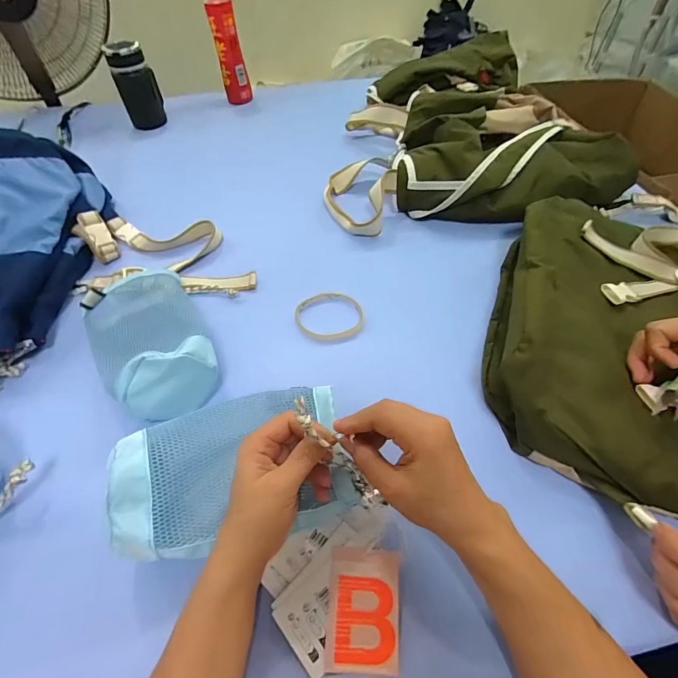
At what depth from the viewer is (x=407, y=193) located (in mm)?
615

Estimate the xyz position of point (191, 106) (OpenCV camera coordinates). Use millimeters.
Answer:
(-372, -584, 953)

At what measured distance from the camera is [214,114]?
0.930 metres

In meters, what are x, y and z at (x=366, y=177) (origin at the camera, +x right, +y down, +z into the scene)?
(0.050, -0.295, 0.692)

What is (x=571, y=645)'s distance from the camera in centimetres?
24.2

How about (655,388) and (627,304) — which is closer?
(655,388)

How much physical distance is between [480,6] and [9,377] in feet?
7.691

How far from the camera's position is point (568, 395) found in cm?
35.2

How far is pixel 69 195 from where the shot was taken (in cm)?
54.6

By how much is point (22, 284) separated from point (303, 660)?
19.91 inches

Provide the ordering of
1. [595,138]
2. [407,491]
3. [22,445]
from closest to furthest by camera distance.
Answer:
[407,491]
[22,445]
[595,138]

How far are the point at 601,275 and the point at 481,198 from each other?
205mm

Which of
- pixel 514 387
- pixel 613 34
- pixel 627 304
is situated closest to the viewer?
pixel 514 387

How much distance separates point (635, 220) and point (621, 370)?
1.190ft

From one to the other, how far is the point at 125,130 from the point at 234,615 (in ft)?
3.290

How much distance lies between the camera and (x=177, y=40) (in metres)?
1.545

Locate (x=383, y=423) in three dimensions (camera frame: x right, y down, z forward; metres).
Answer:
(0.032, 0.061, 0.274)

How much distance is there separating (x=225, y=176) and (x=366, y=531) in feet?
2.395

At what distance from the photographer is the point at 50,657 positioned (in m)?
0.295

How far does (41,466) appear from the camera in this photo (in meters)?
0.382

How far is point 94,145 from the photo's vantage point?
834mm

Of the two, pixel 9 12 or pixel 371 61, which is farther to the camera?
pixel 371 61
